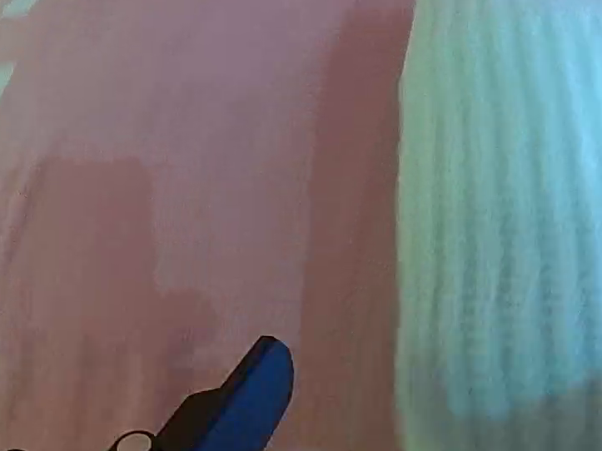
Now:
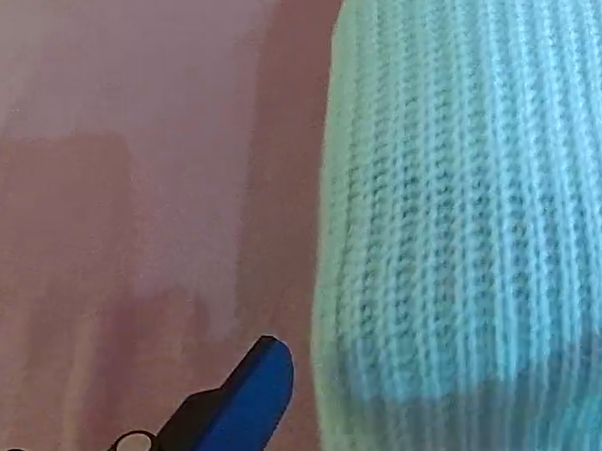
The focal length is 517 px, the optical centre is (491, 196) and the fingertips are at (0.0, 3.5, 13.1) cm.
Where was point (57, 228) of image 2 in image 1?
[101, 255]
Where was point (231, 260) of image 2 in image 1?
[294, 294]
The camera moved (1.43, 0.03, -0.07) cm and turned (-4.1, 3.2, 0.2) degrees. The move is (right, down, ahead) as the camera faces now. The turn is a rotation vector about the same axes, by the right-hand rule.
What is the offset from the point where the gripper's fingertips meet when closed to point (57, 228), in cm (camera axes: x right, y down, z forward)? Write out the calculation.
In image 1: (101, 255)
Lens distortion: too large to triangulate
Depth by eye: about 15.0 cm
Right of the camera: about -17.2 cm
Down from the camera: about 1.3 cm
From the fingertips = (right, down, depth) - fingertips = (-17.2, 1.3, 15.0) - (0.0, 3.5, 13.1) = (-17.2, -2.2, 1.9) cm
If I closed now, would that point be between the fingertips? no
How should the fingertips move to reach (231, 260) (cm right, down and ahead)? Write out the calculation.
In image 1: (294, 294)
Lens distortion: too large to triangulate
Depth by eye: about 15.9 cm
Right of the camera: about -8.9 cm
Down from the camera: about 2.2 cm
From the fingertips = (right, down, depth) - fingertips = (-8.9, 2.2, 15.9) - (0.0, 3.5, 13.1) = (-8.9, -1.3, 2.8) cm
If I closed now, would that point be between the fingertips? no
